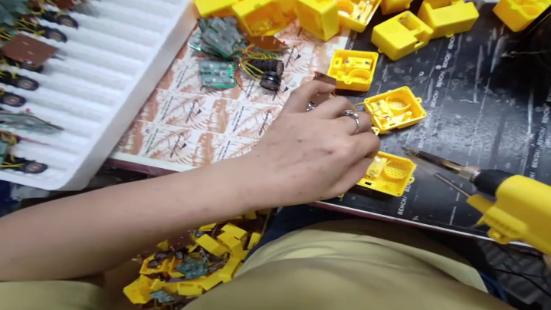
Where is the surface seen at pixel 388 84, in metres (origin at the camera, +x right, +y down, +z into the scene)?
(0.120, -0.097, 0.243)

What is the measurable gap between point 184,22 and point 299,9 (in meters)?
0.134

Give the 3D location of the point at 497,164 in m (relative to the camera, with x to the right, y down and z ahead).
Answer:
(0.206, 0.012, 0.194)

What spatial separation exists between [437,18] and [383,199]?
242mm

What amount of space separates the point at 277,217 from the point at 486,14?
46.4cm

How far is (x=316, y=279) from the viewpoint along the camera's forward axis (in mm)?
176

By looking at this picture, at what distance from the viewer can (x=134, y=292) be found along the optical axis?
0.509 metres

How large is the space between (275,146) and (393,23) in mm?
216

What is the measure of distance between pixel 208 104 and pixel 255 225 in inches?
13.25

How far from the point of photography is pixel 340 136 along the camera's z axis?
14.9 cm

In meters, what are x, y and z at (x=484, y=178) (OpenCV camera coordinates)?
(0.116, 0.017, 0.116)

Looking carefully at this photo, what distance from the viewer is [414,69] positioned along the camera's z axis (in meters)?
0.238

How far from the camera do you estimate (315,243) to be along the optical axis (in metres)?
0.284

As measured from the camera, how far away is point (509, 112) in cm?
20.1

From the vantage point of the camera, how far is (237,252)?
450 mm

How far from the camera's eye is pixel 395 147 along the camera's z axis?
8.90 inches

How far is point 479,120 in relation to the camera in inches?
8.17
